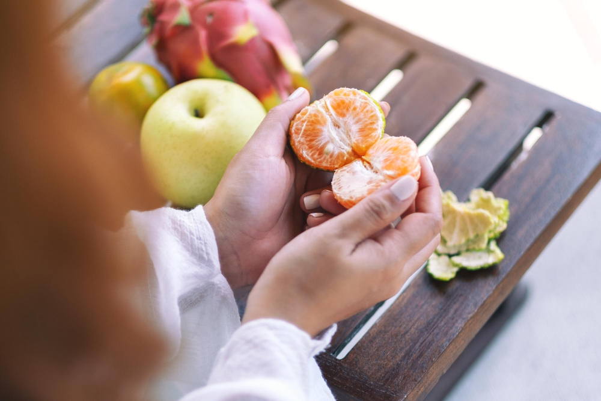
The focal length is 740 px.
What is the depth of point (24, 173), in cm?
28.8
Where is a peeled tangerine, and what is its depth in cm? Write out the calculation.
Position in the image: (352, 144)
Edge pixels: (300, 110), (416, 179)
Span in pixels = sqrt((416 - 300)^2 + (179 - 110)^2) = 135 px
Real span: about 8.8 cm
Depth = focal length * real span / span in pixels = 740 * 8.8 / 135 = 48.2 cm
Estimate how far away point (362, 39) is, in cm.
65.5
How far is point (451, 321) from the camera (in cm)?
49.5
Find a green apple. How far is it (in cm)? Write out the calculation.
Position in the image: (196, 136)
Edge pixels: (159, 192), (235, 83)
Span in pixels = sqrt((235 - 159)^2 + (192 - 83)^2) = 133 px
Real span: about 9.7 cm
Depth = focal length * real span / span in pixels = 740 * 9.7 / 133 = 54.0 cm
